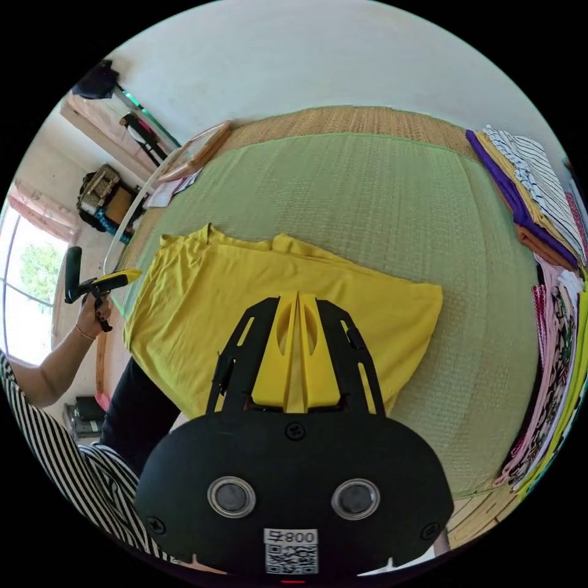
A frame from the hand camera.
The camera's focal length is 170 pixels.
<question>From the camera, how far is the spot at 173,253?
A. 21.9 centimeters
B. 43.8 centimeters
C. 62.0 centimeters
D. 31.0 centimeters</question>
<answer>B. 43.8 centimeters</answer>
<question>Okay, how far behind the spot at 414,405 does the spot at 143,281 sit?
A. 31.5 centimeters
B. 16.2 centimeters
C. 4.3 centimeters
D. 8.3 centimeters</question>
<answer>A. 31.5 centimeters</answer>
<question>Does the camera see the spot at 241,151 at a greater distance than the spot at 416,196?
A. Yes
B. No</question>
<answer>A. Yes</answer>
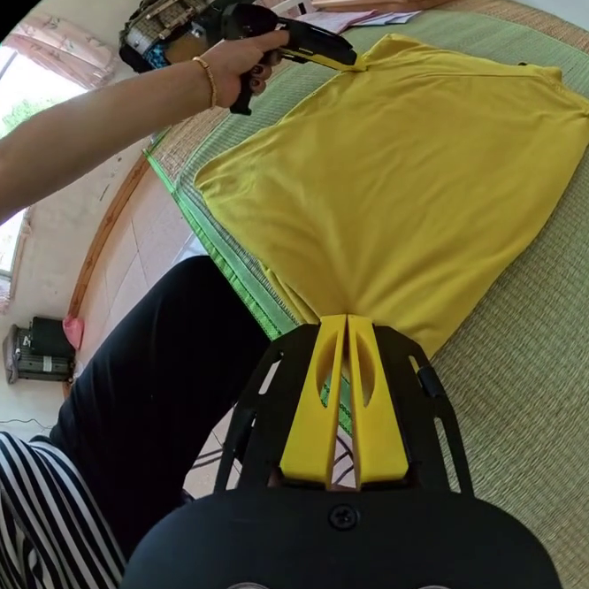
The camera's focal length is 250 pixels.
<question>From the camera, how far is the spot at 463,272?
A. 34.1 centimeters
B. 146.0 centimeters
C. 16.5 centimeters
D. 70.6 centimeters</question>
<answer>C. 16.5 centimeters</answer>
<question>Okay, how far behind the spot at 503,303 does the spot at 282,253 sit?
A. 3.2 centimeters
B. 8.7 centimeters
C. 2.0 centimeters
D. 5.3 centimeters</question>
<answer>B. 8.7 centimeters</answer>
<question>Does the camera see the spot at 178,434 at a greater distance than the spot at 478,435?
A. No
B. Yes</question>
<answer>B. Yes</answer>
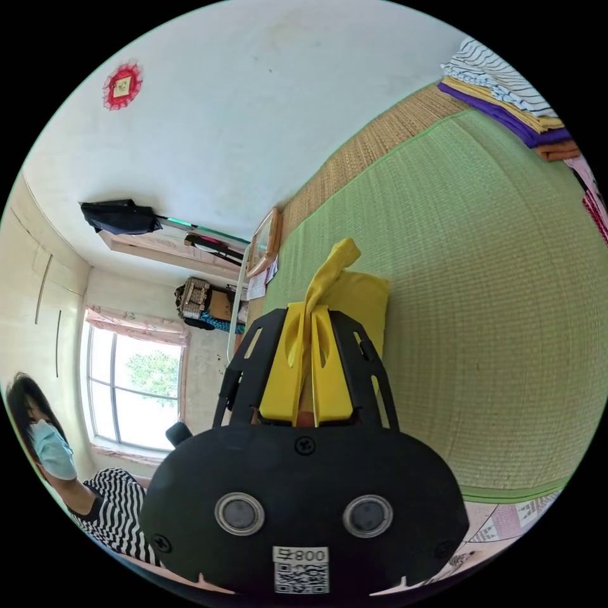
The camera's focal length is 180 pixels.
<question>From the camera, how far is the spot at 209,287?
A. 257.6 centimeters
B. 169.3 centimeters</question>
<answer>A. 257.6 centimeters</answer>
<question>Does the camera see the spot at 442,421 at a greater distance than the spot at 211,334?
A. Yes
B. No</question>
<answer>B. No</answer>
